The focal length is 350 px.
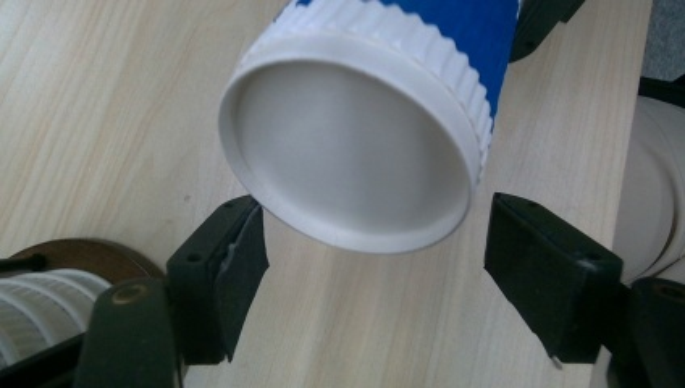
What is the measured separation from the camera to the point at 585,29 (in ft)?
0.68

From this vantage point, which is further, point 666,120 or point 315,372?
point 666,120

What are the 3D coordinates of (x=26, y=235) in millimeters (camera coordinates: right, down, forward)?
(-166, 22, 183)

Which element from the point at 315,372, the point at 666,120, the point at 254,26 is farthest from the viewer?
the point at 666,120

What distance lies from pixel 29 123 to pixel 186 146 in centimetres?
8.6

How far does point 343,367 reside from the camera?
0.18 metres

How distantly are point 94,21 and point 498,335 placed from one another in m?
0.28

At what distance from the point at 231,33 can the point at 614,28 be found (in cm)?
22.5

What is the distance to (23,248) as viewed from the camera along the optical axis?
0.598ft

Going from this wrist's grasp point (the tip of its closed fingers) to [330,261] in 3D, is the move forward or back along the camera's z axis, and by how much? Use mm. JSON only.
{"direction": "forward", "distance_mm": 73}

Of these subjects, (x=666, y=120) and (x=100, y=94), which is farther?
(x=666, y=120)

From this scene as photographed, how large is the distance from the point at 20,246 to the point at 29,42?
11.3 cm

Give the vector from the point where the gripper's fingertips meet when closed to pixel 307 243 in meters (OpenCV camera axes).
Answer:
(-0.028, 0.019, 0.074)

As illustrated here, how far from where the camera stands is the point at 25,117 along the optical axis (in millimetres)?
190

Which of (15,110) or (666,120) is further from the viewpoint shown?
(666,120)

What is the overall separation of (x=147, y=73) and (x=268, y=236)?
0.376 feet

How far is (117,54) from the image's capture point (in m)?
0.20

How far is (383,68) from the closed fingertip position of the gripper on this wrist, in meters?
0.06

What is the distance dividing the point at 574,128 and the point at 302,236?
6.50 inches

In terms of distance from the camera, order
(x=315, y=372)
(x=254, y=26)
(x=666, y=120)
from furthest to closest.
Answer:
(x=666, y=120) → (x=254, y=26) → (x=315, y=372)

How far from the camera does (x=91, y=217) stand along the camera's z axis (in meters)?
0.18

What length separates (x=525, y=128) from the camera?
198mm

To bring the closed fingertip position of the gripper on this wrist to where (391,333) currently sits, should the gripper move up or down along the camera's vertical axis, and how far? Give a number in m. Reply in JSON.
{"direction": "down", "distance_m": 0.066}

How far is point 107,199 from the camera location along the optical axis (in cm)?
18.6

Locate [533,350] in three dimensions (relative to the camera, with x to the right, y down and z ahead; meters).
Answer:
(0.101, 0.083, 0.185)

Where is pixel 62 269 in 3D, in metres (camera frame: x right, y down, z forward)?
(-0.136, 0.036, 0.168)

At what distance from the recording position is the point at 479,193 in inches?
7.62
